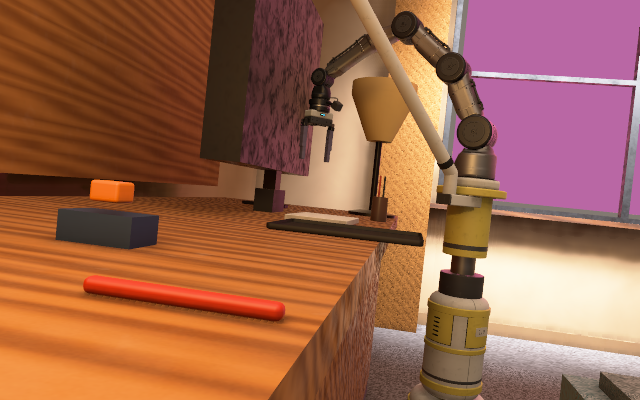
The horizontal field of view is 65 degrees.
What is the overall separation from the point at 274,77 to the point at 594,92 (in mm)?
2798

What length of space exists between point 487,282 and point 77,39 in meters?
2.837

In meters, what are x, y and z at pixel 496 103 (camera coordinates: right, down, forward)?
(1.209, -0.661, 3.465)

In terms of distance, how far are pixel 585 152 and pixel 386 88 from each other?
211.1 cm

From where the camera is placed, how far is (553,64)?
3400 millimetres

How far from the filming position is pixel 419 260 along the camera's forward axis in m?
3.167

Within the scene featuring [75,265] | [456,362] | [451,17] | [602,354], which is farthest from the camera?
[451,17]

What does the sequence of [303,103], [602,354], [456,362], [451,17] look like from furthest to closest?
[451,17] → [602,354] → [303,103] → [456,362]

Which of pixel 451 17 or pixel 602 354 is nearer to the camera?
pixel 602 354

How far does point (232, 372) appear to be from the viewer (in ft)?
0.749

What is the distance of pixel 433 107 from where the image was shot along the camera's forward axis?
3.149 m

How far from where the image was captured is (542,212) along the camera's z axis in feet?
10.493

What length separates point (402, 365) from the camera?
2.533 metres

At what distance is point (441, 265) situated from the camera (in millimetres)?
3397

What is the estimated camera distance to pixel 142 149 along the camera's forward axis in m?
1.698

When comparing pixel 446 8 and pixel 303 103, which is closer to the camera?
pixel 303 103

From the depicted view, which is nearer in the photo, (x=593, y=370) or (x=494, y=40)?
(x=593, y=370)

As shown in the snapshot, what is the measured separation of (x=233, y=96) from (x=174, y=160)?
83.7 centimetres

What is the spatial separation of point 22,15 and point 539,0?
3.266 metres

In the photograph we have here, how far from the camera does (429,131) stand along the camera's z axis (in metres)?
1.163

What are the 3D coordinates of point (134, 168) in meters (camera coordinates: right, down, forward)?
(-0.609, -0.103, 1.661)

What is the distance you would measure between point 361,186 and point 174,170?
176.4 centimetres

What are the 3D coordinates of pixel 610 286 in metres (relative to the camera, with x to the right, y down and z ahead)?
(1.845, 0.549, 3.213)
